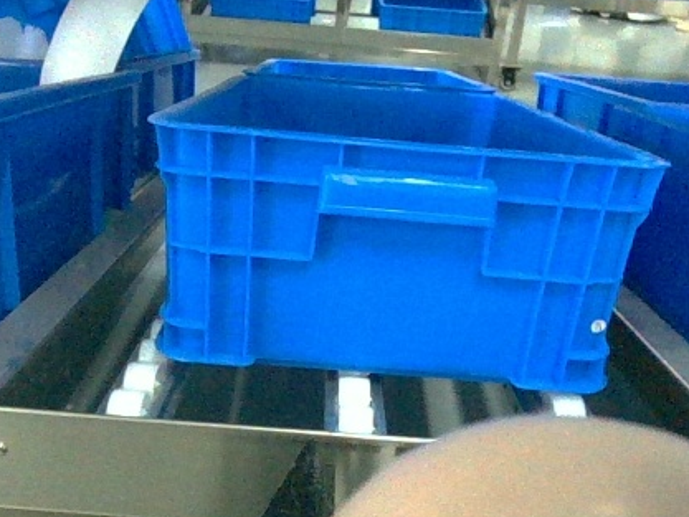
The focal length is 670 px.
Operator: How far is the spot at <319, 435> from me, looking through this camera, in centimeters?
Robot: 35.3 centimeters
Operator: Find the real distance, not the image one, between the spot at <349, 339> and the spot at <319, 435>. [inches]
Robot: 4.0 inches
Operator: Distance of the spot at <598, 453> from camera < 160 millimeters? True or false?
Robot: true
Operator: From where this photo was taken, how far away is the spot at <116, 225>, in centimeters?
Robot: 67.7 centimeters
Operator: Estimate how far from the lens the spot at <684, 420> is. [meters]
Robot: 0.434 meters
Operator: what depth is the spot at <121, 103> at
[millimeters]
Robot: 698 millimeters
